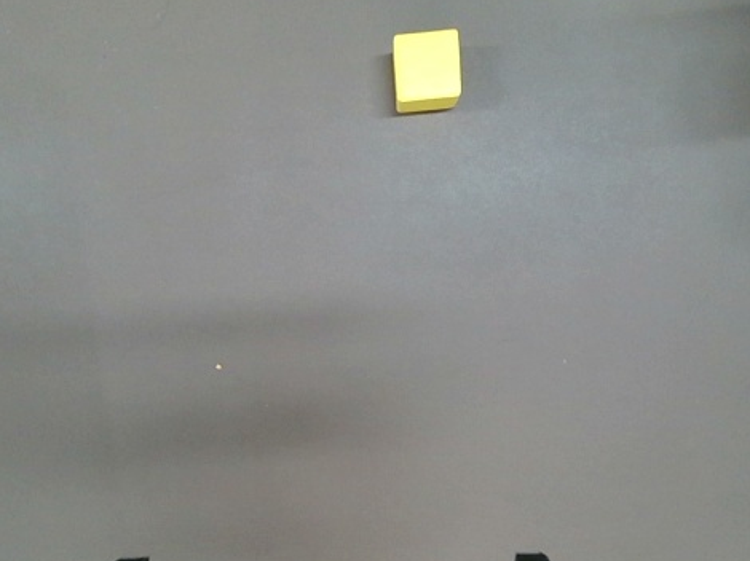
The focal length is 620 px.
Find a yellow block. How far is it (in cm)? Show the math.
Pixel: (428, 72)
Edges: (425, 32), (429, 110)
Apparent size = √((429 - 425)² + (110 - 32)²) = 78 px
Real size ≈ 5.7 cm
Depth = focal length · real size / apparent size = 620 · 5.7 / 78 = 45.3 cm
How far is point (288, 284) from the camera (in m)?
0.55
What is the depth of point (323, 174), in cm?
52.8
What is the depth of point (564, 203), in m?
0.53
